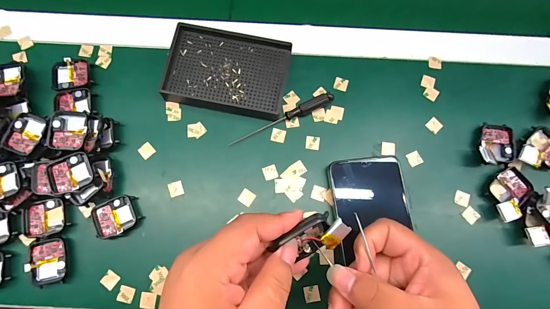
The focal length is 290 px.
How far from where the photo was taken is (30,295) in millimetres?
282

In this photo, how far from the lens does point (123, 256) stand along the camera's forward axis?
300mm

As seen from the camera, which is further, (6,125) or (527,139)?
(527,139)

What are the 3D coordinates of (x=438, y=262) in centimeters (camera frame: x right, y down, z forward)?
(11.2, 7.4, 20.2)

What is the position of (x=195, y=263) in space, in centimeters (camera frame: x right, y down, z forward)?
(-4.5, 6.2, 16.4)

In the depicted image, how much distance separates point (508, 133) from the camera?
34.0cm

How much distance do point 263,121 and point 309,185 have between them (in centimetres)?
9.0

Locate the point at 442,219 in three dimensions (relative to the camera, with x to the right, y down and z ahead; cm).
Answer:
(18.3, 7.1, 32.5)

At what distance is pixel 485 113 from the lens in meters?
0.355

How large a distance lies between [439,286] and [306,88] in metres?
0.240

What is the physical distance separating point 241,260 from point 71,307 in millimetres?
237

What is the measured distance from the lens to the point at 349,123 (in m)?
0.346

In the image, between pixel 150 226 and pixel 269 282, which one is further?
pixel 150 226

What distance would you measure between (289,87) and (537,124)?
0.951 feet

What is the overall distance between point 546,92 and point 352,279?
13.45 inches

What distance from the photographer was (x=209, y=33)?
0.346m

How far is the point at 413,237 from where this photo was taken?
21.3 cm

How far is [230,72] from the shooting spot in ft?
1.106

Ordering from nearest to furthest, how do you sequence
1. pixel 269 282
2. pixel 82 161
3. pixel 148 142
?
pixel 269 282, pixel 82 161, pixel 148 142

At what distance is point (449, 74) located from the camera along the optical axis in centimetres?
36.2

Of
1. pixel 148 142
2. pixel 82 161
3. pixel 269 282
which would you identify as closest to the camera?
pixel 269 282

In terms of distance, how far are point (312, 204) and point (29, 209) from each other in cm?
30.1
